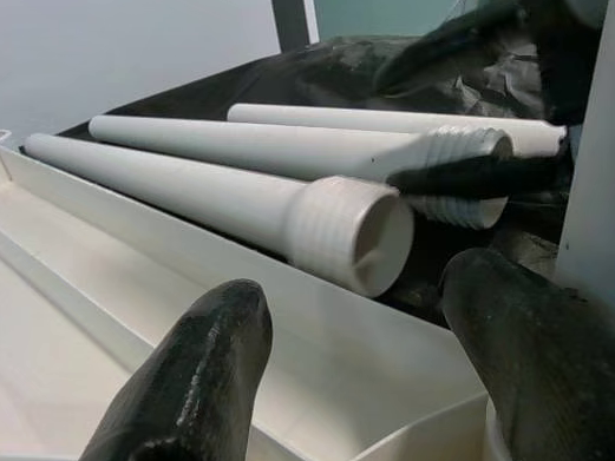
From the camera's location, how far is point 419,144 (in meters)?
0.218

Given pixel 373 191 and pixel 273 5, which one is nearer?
pixel 373 191

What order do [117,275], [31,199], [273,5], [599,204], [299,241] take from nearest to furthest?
[599,204] < [299,241] < [117,275] < [31,199] < [273,5]

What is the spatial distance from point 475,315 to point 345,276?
8.7cm

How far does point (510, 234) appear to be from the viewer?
209 mm

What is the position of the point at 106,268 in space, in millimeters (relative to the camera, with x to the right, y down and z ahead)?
(-107, 20, 262)

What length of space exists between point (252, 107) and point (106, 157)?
0.357ft

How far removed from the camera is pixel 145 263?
10.18 inches

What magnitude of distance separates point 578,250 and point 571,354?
2.7cm

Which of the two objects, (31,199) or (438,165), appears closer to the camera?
(438,165)

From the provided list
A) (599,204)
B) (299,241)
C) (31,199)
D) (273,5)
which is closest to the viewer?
(599,204)

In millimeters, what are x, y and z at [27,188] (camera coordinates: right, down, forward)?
(-206, -31, 361)

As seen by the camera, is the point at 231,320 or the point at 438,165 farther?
the point at 438,165

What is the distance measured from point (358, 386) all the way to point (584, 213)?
0.356 ft

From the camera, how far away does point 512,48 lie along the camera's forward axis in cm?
16.6

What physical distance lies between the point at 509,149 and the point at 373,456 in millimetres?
143

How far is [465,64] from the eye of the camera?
178 millimetres

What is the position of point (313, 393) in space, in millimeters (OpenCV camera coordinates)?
(2, 56, 167)

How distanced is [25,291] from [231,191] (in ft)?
0.415

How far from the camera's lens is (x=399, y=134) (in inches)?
9.12

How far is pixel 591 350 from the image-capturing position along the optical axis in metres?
0.063

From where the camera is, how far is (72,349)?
217mm

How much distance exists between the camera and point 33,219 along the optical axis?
325 millimetres
